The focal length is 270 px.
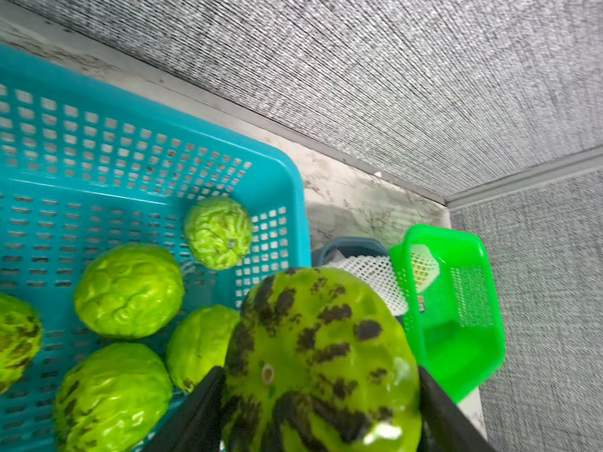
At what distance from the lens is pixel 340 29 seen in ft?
0.980

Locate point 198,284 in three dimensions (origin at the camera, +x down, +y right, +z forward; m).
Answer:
(0.058, -0.109, 0.286)

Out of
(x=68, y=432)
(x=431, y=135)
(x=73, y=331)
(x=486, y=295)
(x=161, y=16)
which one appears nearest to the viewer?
(x=68, y=432)

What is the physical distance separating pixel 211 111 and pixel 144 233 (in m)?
0.164

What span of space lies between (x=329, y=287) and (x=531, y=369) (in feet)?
2.793

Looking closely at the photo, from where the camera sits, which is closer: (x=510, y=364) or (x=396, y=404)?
(x=396, y=404)

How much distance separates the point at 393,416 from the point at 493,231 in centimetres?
84.6

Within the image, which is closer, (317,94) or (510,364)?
(317,94)

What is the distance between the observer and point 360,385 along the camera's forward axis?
63 millimetres

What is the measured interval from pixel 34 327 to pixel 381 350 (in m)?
0.217

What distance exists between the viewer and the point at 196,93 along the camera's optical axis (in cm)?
34.4

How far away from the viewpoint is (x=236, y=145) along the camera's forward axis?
23.7cm

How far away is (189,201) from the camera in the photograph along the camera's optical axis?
0.290 meters

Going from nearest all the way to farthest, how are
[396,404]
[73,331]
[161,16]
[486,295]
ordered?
[396,404] → [73,331] → [161,16] → [486,295]

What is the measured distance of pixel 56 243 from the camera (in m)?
0.226

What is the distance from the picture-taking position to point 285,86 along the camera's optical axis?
0.373 metres

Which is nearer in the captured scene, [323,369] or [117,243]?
[323,369]

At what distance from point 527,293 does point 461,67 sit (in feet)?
1.965

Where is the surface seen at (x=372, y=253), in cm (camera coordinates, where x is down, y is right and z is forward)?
(4.0, 11.1, 40.9)

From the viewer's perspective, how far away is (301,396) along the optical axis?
0.067m

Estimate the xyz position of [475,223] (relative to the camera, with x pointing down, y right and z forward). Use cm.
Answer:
(-0.6, 51.4, 76.3)

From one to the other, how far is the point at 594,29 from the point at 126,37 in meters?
0.539

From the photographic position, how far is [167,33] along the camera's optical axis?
29.8cm
